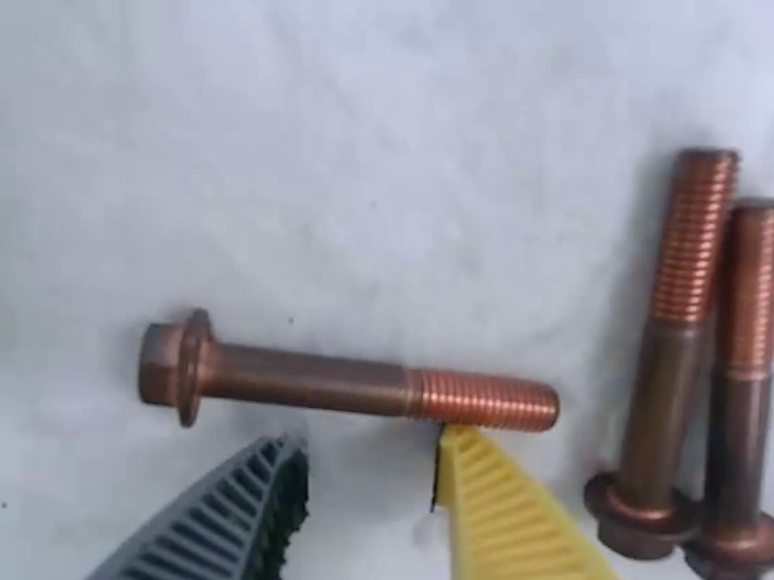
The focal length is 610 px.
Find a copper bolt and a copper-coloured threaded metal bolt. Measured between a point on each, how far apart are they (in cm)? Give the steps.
Copper bolt: pixel (736, 546), depth ≈ 12.2 cm
Copper-coloured threaded metal bolt: pixel (646, 517), depth ≈ 12.0 cm
Difference across the image ≈ 2.0 cm
Depth difference = 12.2 − 12.0 = 0.2 cm
Straight-line distance = √(difference across the image² + depth difference²) = √(2.0² + 0.2²) = 2.0 cm
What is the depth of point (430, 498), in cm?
13.3
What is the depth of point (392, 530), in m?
0.136
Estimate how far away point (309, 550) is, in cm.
13.7
